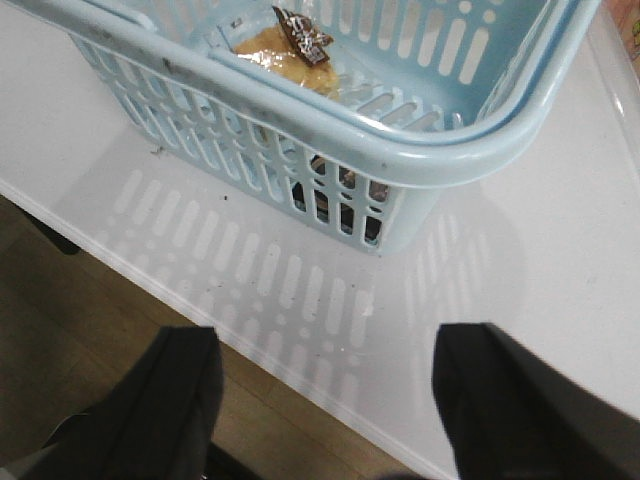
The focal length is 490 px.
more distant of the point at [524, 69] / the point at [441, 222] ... the point at [441, 222]
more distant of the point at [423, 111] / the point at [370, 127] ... the point at [423, 111]
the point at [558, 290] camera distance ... 36.7cm
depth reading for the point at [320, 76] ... 39.0cm
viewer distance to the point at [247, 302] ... 36.4cm
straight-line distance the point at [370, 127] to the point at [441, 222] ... 20.8cm
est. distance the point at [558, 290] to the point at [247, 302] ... 23.0cm
